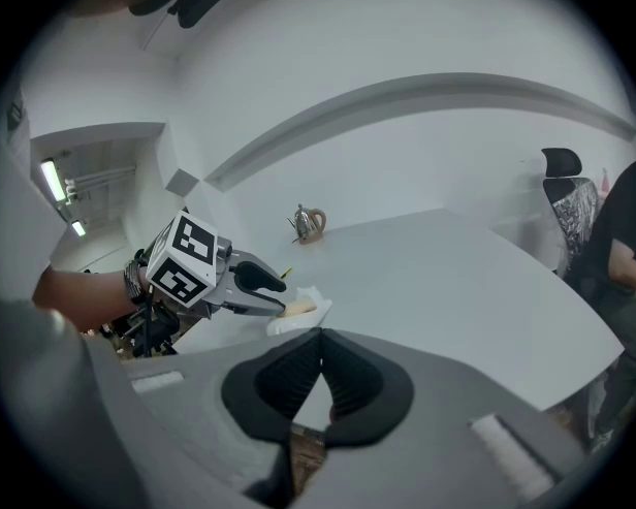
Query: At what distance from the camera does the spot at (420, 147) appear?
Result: It's 65.8 centimetres away.
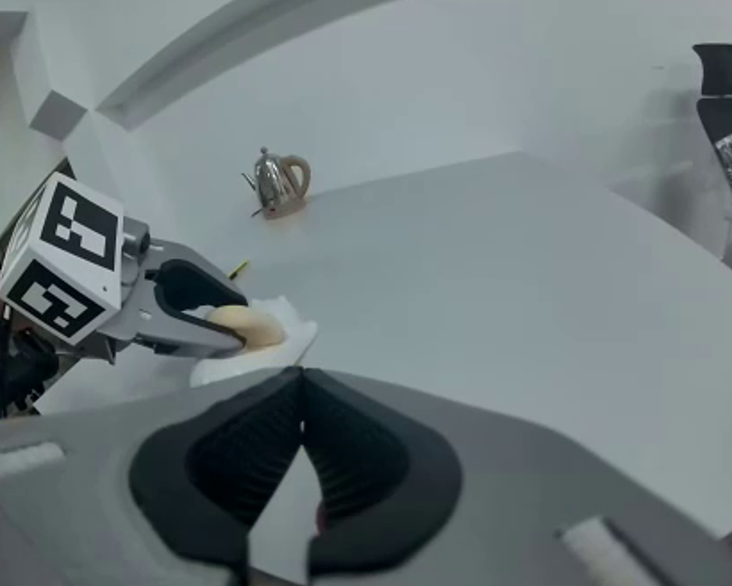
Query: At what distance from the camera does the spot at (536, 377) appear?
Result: It's 23.1 centimetres away.
